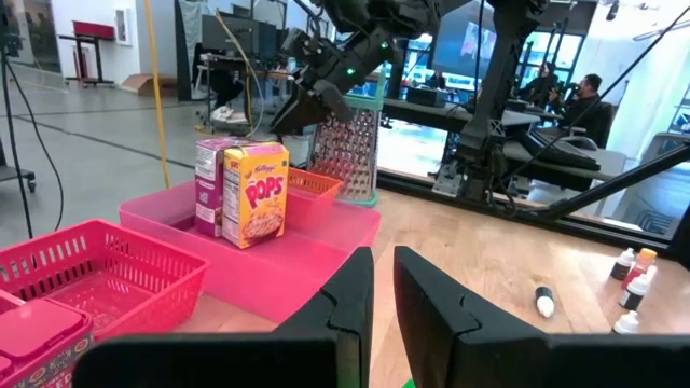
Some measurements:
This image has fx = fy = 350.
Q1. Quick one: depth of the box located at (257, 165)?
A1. approx. 420 mm

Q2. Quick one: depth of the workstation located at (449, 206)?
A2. approx. 706 mm

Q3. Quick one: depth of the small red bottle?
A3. approx. 455 mm

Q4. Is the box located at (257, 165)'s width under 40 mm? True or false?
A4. false

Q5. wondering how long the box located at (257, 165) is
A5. approx. 128 mm

